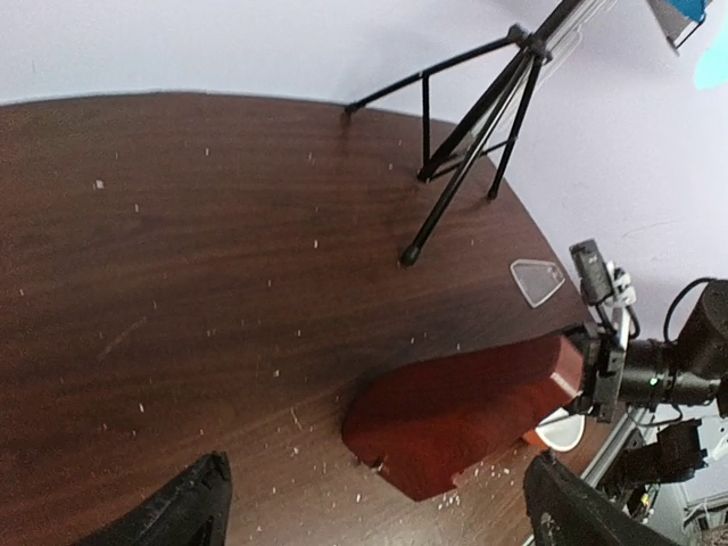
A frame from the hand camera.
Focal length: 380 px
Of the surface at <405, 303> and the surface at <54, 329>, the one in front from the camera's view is the surface at <54, 329>.
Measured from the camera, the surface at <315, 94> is 58.2 centimetres away.
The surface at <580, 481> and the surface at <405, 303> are 37.2 centimetres apart.
